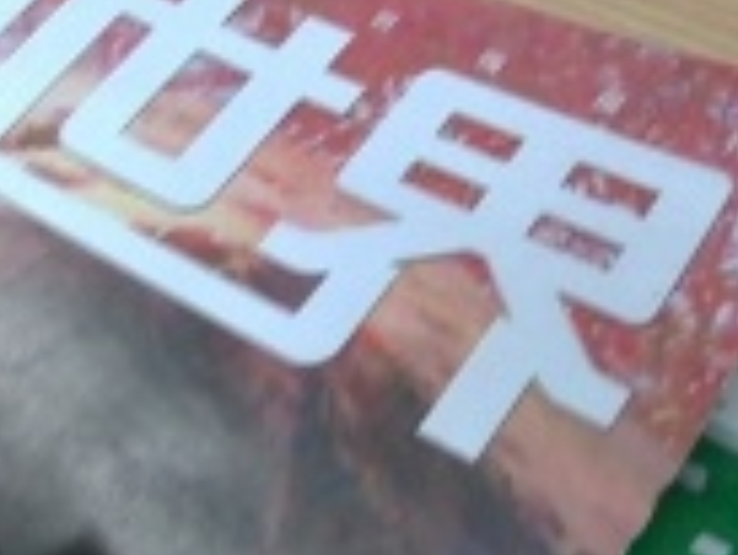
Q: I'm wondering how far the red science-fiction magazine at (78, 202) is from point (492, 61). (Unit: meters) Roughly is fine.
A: 0.05
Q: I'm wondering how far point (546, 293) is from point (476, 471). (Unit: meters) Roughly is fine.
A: 0.02
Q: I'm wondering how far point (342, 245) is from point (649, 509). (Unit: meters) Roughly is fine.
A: 0.04
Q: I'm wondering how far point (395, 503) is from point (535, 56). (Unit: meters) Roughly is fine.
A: 0.06
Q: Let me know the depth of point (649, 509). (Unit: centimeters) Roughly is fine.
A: 10
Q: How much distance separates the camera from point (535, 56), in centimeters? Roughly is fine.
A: 13
